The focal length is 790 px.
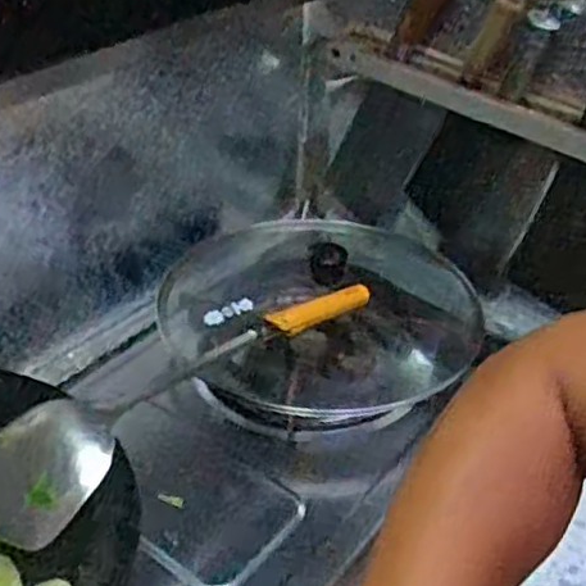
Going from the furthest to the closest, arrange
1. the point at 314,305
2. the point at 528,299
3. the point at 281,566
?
1. the point at 528,299
2. the point at 314,305
3. the point at 281,566

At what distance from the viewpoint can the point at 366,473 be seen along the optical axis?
723 mm

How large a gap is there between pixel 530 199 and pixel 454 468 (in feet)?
1.533

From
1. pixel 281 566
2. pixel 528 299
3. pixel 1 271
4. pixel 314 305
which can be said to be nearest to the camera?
pixel 281 566

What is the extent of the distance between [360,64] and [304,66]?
0.141 meters

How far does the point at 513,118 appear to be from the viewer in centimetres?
72.2

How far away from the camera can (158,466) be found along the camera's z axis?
27.79 inches

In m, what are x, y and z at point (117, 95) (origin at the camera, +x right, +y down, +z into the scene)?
(-0.161, -0.183, 0.757)

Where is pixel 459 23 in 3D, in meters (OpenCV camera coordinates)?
(0.166, -0.269, 0.780)

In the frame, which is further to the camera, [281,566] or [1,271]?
[1,271]

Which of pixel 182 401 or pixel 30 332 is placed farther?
pixel 30 332

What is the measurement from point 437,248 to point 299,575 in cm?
42.3

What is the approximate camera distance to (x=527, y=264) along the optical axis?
842mm

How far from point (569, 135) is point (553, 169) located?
1.59 inches

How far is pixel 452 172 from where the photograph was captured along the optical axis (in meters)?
0.837

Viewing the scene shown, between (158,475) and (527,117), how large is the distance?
0.459m

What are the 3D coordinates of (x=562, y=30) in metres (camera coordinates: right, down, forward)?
(0.241, -0.236, 0.692)

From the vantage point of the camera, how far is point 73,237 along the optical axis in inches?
32.29

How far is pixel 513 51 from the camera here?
0.712m

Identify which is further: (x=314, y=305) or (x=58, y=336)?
(x=58, y=336)

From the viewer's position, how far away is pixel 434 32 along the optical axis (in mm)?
797

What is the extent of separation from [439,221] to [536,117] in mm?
201

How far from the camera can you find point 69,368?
86.0 centimetres
